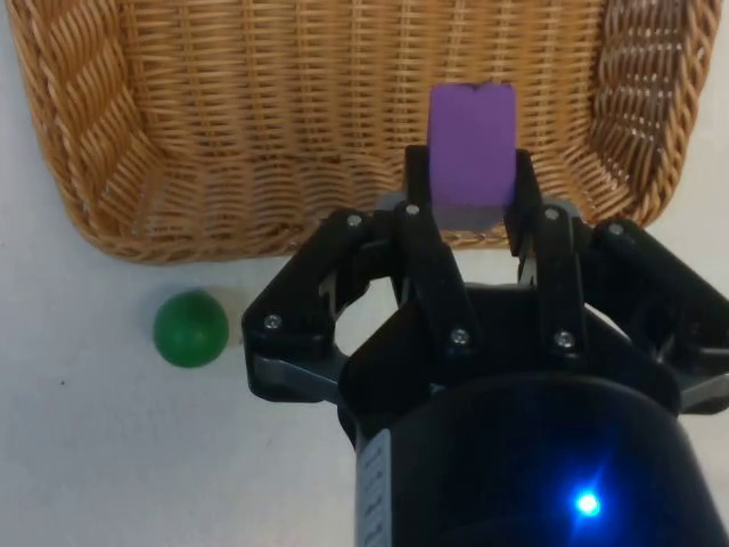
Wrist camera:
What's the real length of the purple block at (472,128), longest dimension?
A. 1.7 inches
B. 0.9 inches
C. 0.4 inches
A
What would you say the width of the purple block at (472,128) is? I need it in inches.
1.0 inches
